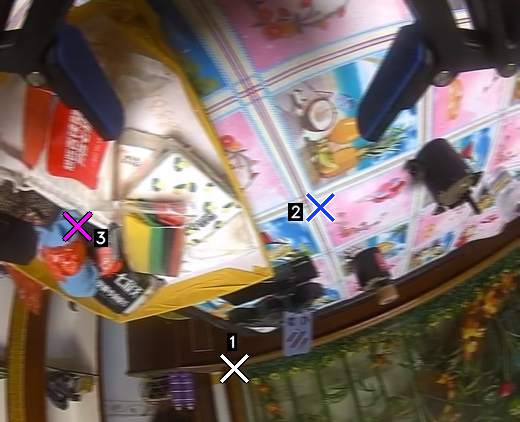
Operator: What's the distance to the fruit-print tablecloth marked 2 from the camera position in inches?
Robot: 12.6 inches
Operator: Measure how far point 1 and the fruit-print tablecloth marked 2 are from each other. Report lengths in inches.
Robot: 53.5 inches
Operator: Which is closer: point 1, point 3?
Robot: Point 3
